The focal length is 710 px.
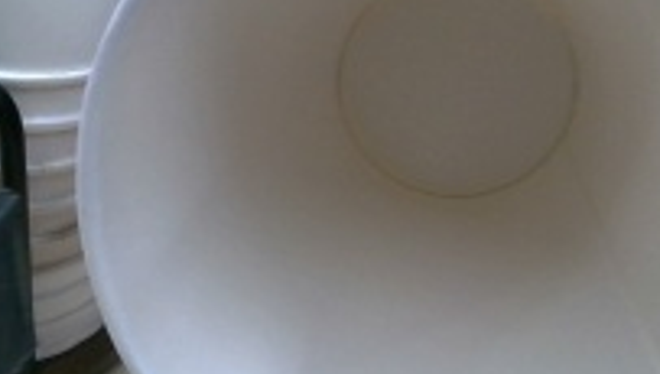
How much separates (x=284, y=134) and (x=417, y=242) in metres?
0.040

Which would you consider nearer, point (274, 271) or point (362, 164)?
point (274, 271)

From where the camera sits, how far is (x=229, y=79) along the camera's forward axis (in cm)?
12.5

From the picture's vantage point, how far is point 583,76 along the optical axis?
154 millimetres

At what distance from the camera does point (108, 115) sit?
0.325 feet

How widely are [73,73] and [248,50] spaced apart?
0.231 ft

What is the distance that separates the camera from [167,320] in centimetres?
11.1

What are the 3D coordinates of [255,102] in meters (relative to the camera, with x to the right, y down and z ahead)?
(-0.015, -0.017, 0.138)

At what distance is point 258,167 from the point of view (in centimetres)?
14.2

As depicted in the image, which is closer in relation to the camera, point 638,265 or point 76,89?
point 638,265

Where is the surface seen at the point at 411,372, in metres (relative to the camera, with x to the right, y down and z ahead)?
(0.014, 0.033, 0.129)

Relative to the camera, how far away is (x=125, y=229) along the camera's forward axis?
107 millimetres

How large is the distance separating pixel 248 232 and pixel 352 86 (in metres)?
0.055

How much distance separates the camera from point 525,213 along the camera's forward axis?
0.164 meters

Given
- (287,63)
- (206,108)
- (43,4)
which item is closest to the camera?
(206,108)

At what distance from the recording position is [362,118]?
0.178 m

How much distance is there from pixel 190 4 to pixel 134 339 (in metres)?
0.051

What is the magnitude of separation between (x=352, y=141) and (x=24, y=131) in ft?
0.272

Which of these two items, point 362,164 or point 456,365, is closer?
point 456,365

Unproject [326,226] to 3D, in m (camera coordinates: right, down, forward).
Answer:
(-0.001, 0.008, 0.155)

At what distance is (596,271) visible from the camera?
0.128 meters

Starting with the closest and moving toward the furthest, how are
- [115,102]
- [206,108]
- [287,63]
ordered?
[115,102], [206,108], [287,63]

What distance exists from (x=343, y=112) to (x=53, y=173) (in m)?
0.082
